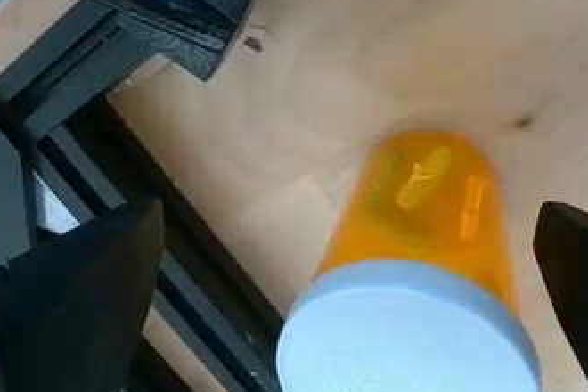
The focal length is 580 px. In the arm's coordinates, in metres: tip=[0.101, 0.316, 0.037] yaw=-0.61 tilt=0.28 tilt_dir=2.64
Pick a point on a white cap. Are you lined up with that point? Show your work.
White cap: pixel (407, 353)
Going straight down, the gripper lands at: (352, 230)
Error right in the image ~ 0.013 m
Error up in the image ~ -0.012 m
Image right, in the arm's axes = (cos(yaw), sin(yaw)) = (cos(-0.61), sin(-0.61)) = (0.820, -0.573)
Image up, in the arm's axes = (-sin(yaw), cos(yaw)) = (0.573, 0.820)
Move = error right * image right + error up * image up = 0.013 * (0.820, -0.573) + (-0.012) * (0.573, 0.820) = (0.004, -0.017) m
New position = tip + move = (0.101, 0.316) + (0.004, -0.017) = (0.105, 0.299) m
Distance to move = sqrt(0.004**2 + (-0.017)**2) = 0.017 m
Lined up (within 0.02 m)? 0.017 < 0.02, so yes
